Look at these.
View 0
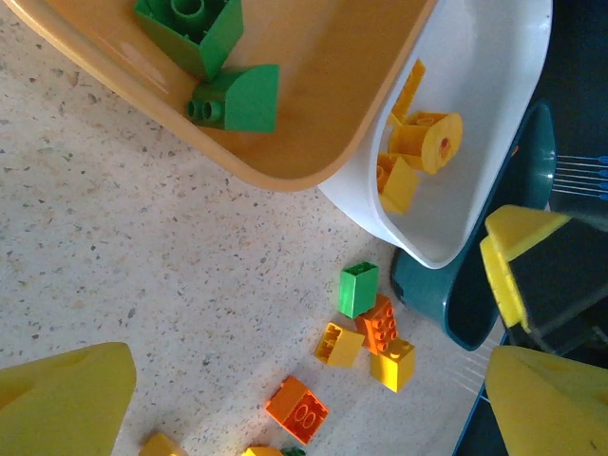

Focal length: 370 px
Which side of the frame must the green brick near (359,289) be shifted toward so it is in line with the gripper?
left
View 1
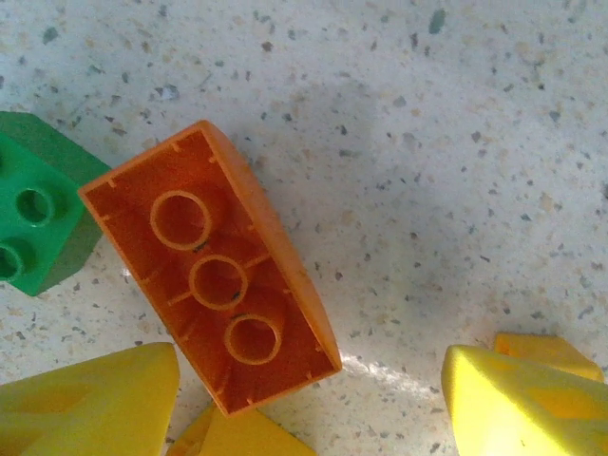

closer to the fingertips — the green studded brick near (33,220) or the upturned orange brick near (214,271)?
upturned orange brick
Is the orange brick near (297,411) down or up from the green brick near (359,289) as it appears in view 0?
down
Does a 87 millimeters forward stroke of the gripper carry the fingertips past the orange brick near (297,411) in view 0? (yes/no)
No.
